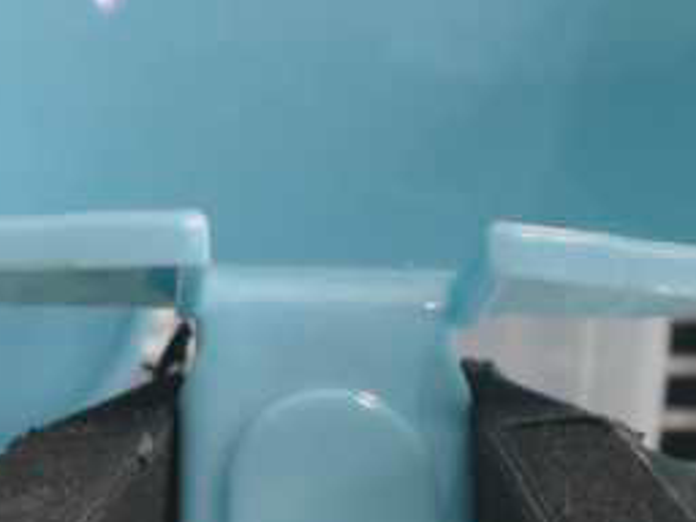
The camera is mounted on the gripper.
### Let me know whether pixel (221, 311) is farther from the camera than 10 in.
no

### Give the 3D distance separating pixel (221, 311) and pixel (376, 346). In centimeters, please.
~1.3 cm

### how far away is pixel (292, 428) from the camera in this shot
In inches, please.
~5.4 in

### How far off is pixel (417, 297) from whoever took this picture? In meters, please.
~0.142 m

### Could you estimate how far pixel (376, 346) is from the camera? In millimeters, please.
~141 mm

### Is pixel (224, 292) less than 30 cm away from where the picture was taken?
yes

